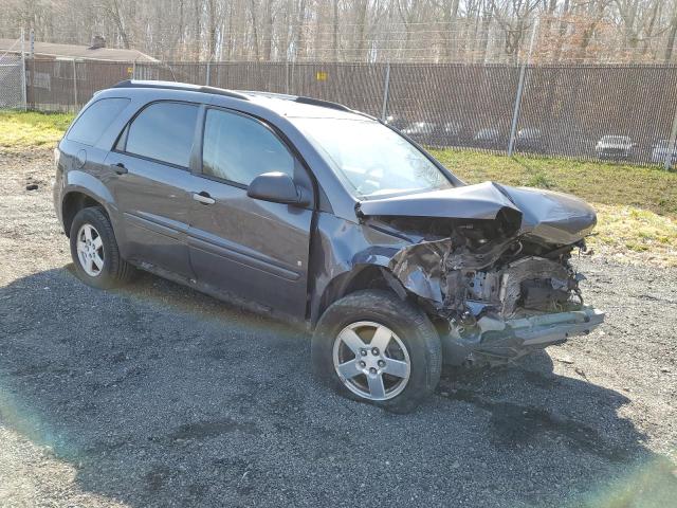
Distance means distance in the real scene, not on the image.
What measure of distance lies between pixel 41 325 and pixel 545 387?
3.68 meters

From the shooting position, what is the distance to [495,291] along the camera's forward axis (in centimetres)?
349

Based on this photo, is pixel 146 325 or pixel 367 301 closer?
pixel 367 301

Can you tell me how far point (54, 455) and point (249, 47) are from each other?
33.9 meters

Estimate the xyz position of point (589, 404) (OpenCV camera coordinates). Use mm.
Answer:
(1592, 955, 3580)

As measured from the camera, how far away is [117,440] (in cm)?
295

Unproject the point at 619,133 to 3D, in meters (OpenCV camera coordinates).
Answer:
(6.07, -2.59, 12.20)

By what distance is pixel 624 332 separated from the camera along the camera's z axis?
15.5 ft

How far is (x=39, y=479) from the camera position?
8.62 ft

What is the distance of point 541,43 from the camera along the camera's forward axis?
20.1 metres

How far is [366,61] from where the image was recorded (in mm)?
15625

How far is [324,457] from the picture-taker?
2.91m

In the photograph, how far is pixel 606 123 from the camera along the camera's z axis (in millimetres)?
12273

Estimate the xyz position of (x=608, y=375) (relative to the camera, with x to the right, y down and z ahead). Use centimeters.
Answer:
(191, 85, 399)

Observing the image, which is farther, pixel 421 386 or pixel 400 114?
pixel 400 114

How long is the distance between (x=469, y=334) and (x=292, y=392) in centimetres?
115

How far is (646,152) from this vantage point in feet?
39.1

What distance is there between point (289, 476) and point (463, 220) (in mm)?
1664

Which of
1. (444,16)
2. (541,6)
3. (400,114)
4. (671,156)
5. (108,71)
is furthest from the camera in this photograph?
(444,16)

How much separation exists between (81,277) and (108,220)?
2.30ft

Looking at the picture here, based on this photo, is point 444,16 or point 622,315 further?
point 444,16

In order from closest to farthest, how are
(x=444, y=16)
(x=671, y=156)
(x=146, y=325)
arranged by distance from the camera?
(x=146, y=325) < (x=671, y=156) < (x=444, y=16)

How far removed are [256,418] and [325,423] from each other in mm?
394
